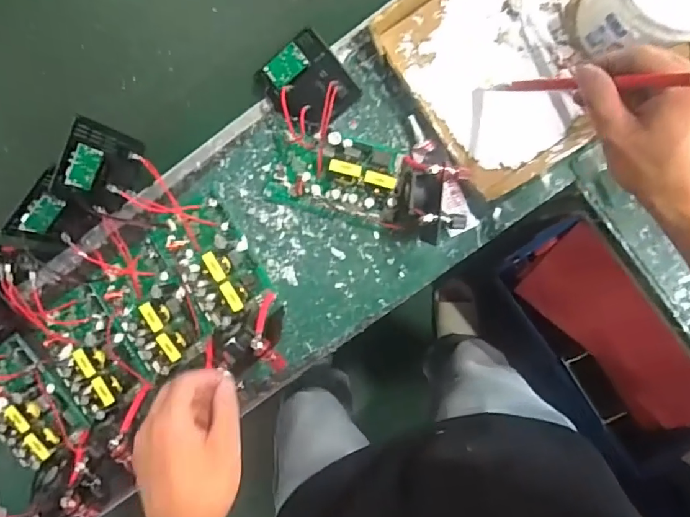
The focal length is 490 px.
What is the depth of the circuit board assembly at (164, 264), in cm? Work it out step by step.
Endpoints: (60, 279), (268, 279)
Actual size ≈ 22.8 cm
Size in pixels = 268 − 60 = 208 px
Distance = focal length × actual size ÷ size in pixels = 490 × 22.8 ÷ 208 = 53.7 cm
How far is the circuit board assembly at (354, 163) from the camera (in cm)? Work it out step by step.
Endpoints: (265, 64), (464, 230)
Actual size ≈ 28.1 cm
Size in pixels = √((464 − 265)² + (230 − 64)²) = 259 px
Distance = focal length × actual size ÷ size in pixels = 490 × 28.1 ÷ 259 = 53.2 cm
